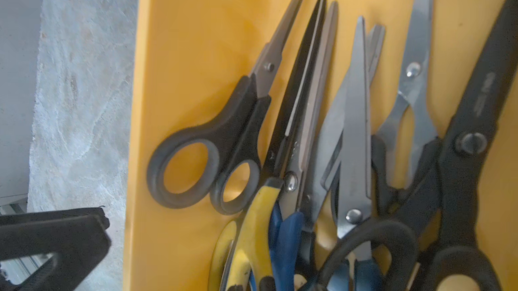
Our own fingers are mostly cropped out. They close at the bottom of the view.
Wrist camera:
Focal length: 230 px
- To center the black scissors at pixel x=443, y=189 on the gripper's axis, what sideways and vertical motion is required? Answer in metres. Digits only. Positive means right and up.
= [0.064, 0.039]
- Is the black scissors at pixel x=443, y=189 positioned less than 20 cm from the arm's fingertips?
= yes
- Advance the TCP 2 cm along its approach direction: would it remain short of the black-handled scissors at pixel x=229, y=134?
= yes
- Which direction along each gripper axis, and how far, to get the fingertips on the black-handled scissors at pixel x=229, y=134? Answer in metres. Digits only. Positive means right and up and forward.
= [-0.025, 0.050, 0.039]
